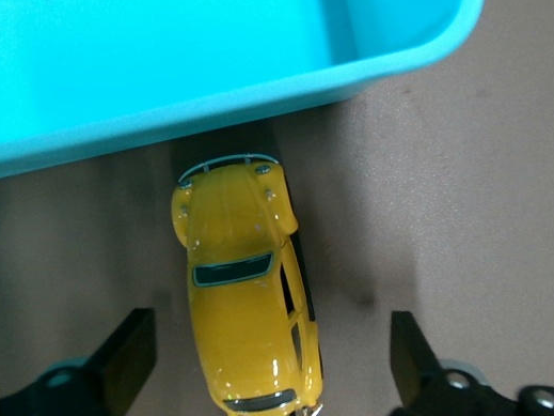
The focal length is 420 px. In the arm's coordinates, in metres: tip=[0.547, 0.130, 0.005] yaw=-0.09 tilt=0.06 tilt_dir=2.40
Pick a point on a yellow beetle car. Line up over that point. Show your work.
Yellow beetle car: pixel (255, 327)
Going straight down, the gripper lands at: (274, 320)
Error right in the image: about -0.004 m
Error up in the image: about 0.008 m
Image right, in the arm's axes = (cos(yaw), sin(yaw)) = (cos(-0.09), sin(-0.09)) = (0.996, -0.090)
Image up, in the arm's axes = (-sin(yaw), cos(yaw)) = (0.090, 0.996)
Move = error right * image right + error up * image up = -0.004 * (0.996, -0.090) + 0.008 * (0.090, 0.996) = (-0.003, 0.008) m
Target = tip + move = (0.547, 0.130) + (-0.003, 0.008) = (0.544, 0.138) m
Length of the move = sqrt((-0.003)^2 + 0.008^2) = 0.009 m
Lined up already (within 0.02 m)? 0.009 < 0.02, so yes
